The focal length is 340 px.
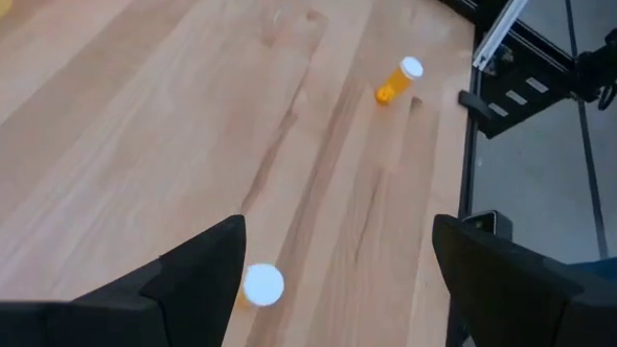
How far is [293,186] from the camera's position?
32.5 centimetres

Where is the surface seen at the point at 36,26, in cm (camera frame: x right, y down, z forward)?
(-23.5, -12.7, 29.0)

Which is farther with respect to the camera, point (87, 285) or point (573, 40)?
point (573, 40)

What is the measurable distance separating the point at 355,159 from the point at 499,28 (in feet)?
1.21

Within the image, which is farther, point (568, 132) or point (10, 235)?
point (568, 132)

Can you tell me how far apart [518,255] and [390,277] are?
0.27 m

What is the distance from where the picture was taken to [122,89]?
298 millimetres

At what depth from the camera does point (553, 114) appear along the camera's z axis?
2.24 m

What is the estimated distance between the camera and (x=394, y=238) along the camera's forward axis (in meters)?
0.34

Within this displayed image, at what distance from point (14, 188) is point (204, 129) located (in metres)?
0.14

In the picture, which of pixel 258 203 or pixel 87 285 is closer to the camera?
pixel 87 285

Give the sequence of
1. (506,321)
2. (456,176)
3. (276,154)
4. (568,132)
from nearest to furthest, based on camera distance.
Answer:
1. (506,321)
2. (276,154)
3. (456,176)
4. (568,132)

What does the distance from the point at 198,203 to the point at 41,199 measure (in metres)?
0.11

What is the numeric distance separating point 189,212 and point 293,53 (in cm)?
22.2

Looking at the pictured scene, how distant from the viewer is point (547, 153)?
2028 mm

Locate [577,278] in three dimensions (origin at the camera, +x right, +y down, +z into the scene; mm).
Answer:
(51, 20, 64)

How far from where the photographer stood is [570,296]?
0.188 ft

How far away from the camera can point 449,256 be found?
9.6 cm

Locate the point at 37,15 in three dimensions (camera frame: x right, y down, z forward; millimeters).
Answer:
(-238, -139, 295)

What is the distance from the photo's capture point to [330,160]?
0.35 meters

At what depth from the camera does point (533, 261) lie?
0.233 feet

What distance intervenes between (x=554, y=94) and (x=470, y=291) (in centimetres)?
72.8

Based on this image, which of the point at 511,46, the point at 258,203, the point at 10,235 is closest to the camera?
the point at 10,235
